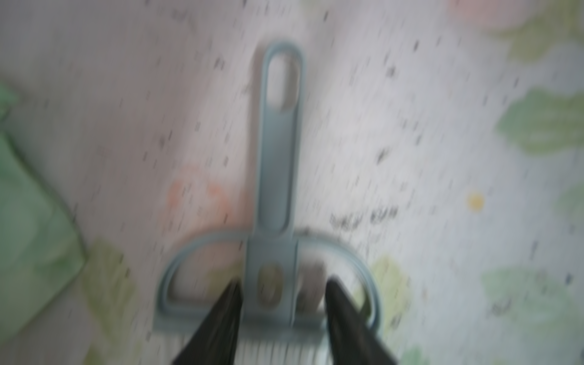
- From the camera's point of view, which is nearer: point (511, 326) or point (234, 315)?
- point (234, 315)
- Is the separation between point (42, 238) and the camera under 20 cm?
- yes
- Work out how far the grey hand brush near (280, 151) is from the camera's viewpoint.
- around 9.5 cm
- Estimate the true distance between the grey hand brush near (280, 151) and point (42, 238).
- around 11.5 cm
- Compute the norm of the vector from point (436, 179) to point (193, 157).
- around 11.5 cm
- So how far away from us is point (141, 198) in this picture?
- around 10.0 cm
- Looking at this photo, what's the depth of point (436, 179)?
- around 9.6 cm
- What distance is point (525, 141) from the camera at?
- around 9.3 cm
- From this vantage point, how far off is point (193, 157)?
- around 9.8 cm
